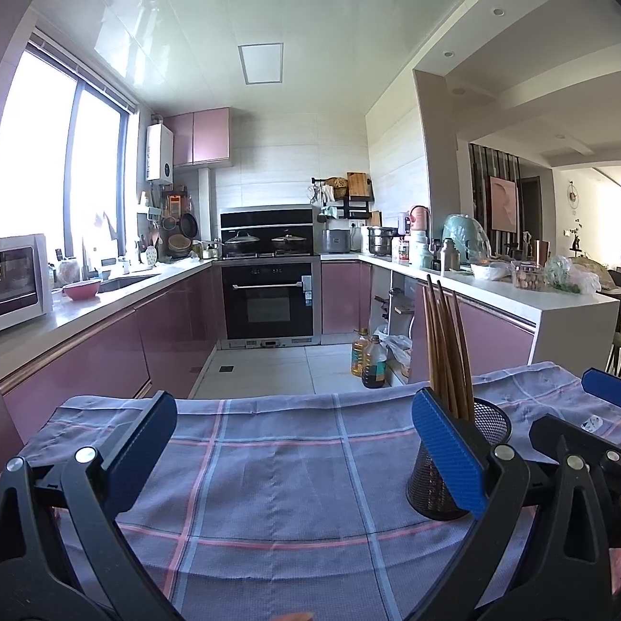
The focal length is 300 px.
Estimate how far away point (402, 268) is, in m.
1.50
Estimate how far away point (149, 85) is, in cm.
157.7
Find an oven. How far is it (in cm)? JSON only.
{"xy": [270, 301], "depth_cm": 244.4}
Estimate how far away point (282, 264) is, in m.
2.38
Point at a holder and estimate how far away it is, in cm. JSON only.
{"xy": [489, 423], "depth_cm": 21.9}
